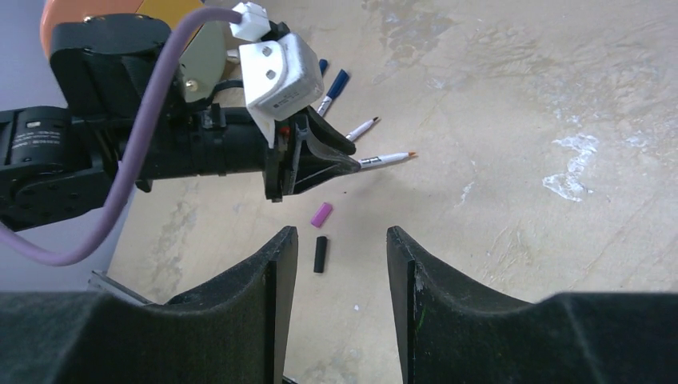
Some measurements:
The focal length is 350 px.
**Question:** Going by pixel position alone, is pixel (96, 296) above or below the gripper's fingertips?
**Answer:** below

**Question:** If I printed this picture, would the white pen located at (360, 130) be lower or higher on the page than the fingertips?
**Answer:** higher

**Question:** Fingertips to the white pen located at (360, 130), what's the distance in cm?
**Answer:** 28.8 cm

